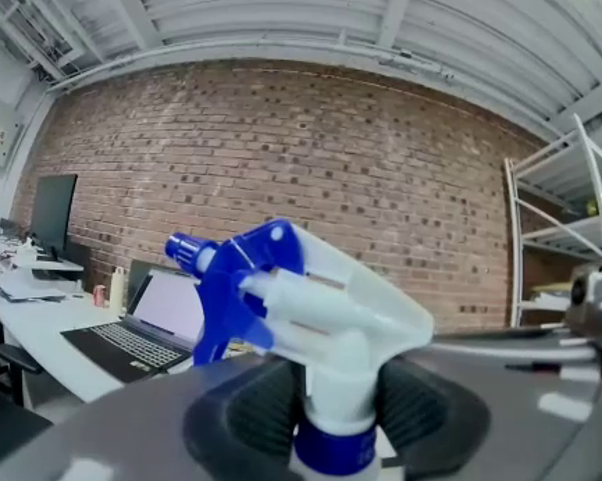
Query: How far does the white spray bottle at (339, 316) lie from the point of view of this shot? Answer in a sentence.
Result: From the lens, the white spray bottle at (339, 316) is about 7.8 cm away.
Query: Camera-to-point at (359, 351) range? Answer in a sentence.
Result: From the viewpoint of this photo, the point at (359, 351) is 7.6 cm away.
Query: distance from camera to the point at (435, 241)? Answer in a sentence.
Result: The distance between the lens and the point at (435, 241) is 99.3 cm.
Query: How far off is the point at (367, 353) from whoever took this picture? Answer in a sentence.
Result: From where the picture was taken, the point at (367, 353) is about 7.6 cm away.
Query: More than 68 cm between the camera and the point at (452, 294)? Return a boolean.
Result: True
